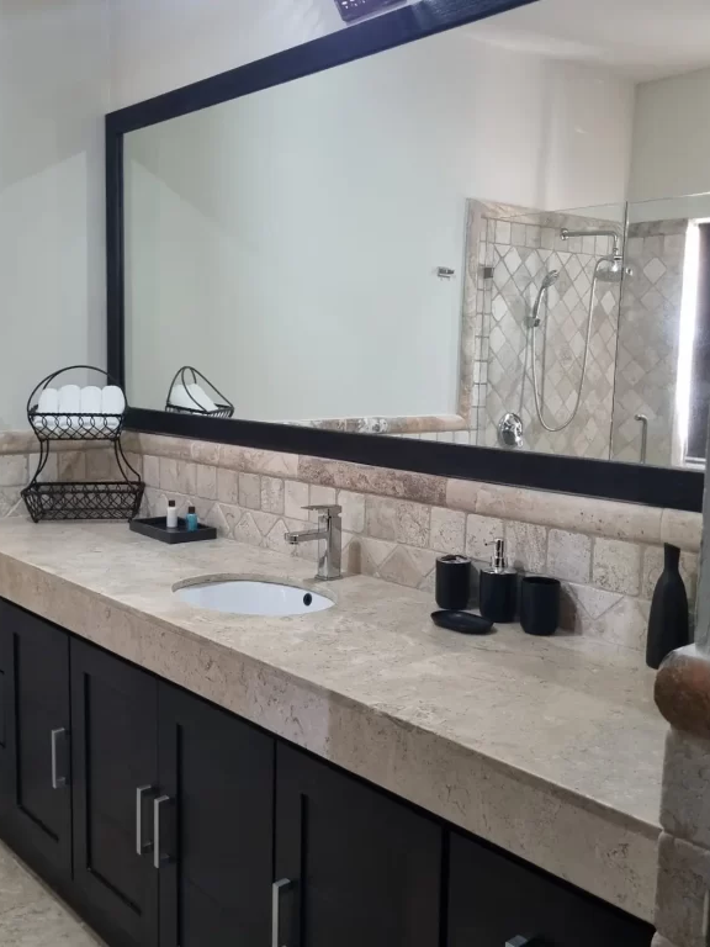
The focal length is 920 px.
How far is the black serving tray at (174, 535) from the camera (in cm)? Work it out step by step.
Opposite edges: (128, 526), (217, 534)
Actual span ≈ 24.3 cm
Span in pixels = √((217 − 128)² + (534 − 526)²) = 89 px
Distance from the camera = focal length × actual span ÷ span in pixels = 920 × 24.3 ÷ 89 = 251.2 cm
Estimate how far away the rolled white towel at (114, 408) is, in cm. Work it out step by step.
Opposite edges: (113, 385), (113, 431)
Actual span ≈ 13.9 cm
Span in pixels = 431 − 385 = 46 px
Distance from the camera = focal length × actual span ÷ span in pixels = 920 × 13.9 ÷ 46 = 278.0 cm
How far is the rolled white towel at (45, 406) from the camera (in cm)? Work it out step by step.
Opposite edges: (48, 387), (43, 429)
Actual span ≈ 12.4 cm
Span in pixels = √((48 − 43)² + (429 − 387)²) = 42 px
Distance from the camera = focal length × actual span ÷ span in pixels = 920 × 12.4 ÷ 42 = 271.6 cm
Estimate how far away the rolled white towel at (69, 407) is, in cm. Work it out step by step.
Opposite edges: (75, 384), (73, 429)
Actual span ≈ 13.3 cm
Span in pixels = √((75 − 73)² + (429 − 384)²) = 45 px
Distance from the camera = focal length × actual span ÷ span in pixels = 920 × 13.3 ÷ 45 = 271.9 cm
